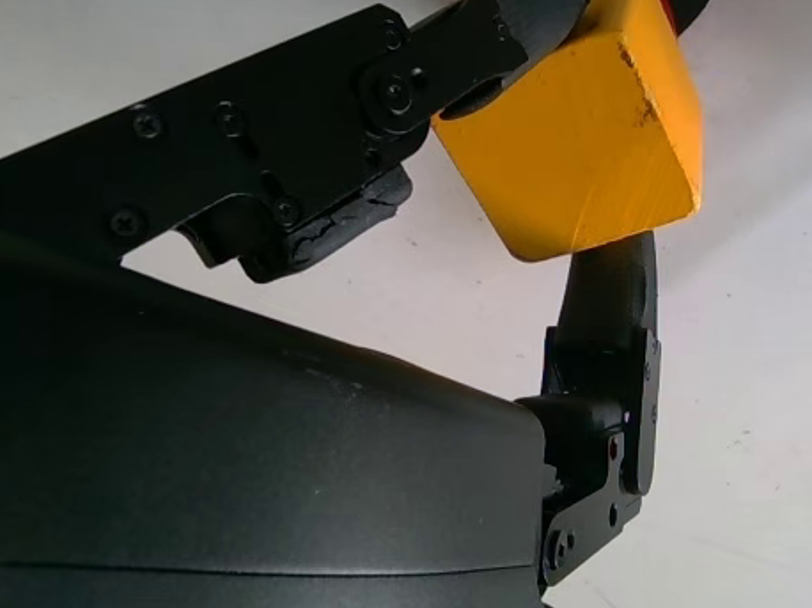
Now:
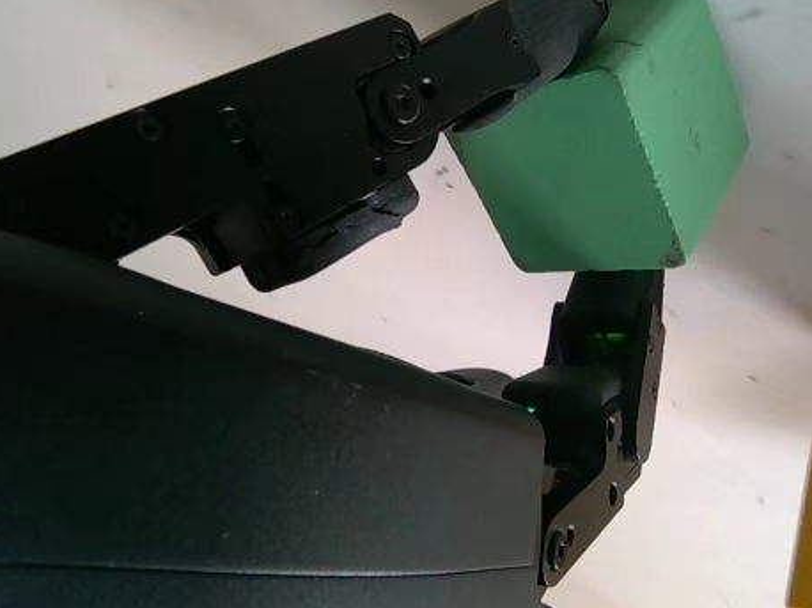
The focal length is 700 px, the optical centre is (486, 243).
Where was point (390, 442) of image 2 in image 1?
on the gripper
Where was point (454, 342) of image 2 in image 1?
[180, 256]
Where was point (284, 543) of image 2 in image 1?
on the gripper
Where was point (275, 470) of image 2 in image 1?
on the gripper
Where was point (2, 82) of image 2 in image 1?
out of view
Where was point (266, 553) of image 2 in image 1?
on the gripper
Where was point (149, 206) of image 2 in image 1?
on the gripper
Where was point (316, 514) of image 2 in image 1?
on the gripper
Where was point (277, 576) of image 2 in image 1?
on the gripper
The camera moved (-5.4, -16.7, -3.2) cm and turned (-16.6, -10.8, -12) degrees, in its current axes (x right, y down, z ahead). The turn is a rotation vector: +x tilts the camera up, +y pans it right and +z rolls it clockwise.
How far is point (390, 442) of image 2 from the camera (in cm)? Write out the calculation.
In image 1: it moves with the camera, so can't triangulate
Depth: about 7.3 cm
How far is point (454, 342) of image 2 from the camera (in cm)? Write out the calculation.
In image 1: (180, 256)
Lens distortion: small
Corrected for the turn = (180, 256) rotated by (16.6, 10.8, 12) degrees = (341, 4)
Disparity in y = 4 - 342 = -338 px
Pixels from centre = 4 - 243 = -239 px
Depth = (focal length * move down - pixels from centre * move ahead) / disparity = (700 * (-16.7) - (-239) * (-3.2)) / (-338) = (-11690 - 764.8) / (-338) = -12454.8 / (-338) = 36.8 cm
